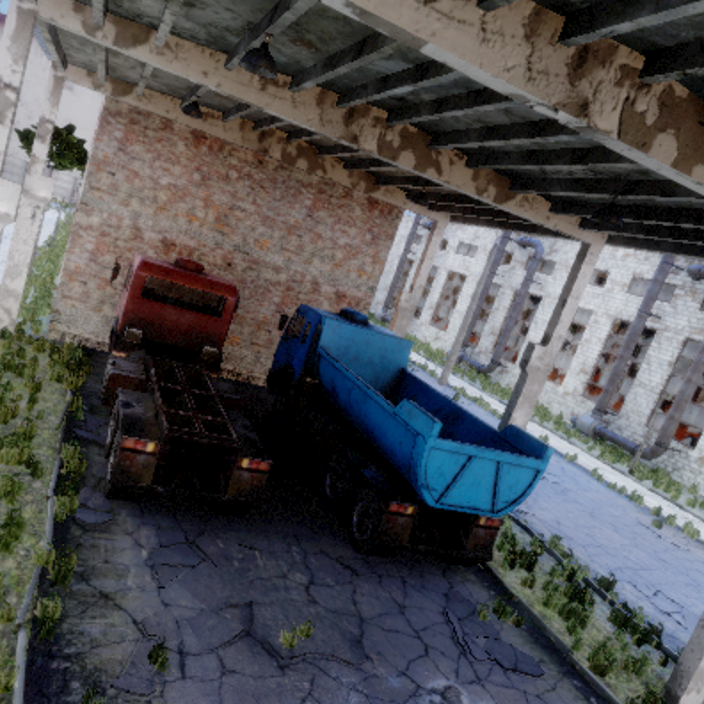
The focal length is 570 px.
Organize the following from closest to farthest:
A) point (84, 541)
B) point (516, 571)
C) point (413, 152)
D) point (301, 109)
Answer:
point (84, 541) → point (301, 109) → point (413, 152) → point (516, 571)

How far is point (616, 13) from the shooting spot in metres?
5.27

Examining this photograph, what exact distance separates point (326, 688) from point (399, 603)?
2.91 meters

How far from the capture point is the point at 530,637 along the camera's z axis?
1097 centimetres

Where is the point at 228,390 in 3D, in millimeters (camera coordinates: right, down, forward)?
(-3100, 933, 13790)

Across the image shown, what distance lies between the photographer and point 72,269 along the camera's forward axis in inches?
666

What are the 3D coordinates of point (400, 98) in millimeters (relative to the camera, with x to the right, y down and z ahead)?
(844, -4665, 10556)

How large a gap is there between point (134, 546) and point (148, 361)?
535cm

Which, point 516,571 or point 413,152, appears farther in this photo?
point 516,571

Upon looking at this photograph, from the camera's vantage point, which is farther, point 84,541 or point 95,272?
point 95,272

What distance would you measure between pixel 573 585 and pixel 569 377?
2621 centimetres

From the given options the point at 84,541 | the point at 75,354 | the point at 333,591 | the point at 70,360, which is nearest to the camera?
the point at 84,541

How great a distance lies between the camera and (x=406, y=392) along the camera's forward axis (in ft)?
51.9

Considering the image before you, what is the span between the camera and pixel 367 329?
51.6 feet

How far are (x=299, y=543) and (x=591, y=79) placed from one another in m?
8.88

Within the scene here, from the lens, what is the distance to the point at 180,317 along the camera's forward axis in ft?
48.8

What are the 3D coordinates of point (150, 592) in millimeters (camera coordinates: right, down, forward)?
(-2982, 3524, 8097)

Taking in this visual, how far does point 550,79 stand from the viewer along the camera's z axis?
5.96 m

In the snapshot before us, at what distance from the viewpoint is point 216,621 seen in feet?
26.3

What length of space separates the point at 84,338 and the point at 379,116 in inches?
469

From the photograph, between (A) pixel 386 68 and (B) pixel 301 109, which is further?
(B) pixel 301 109

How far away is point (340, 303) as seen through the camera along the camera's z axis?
2093cm

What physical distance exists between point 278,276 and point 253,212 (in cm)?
236
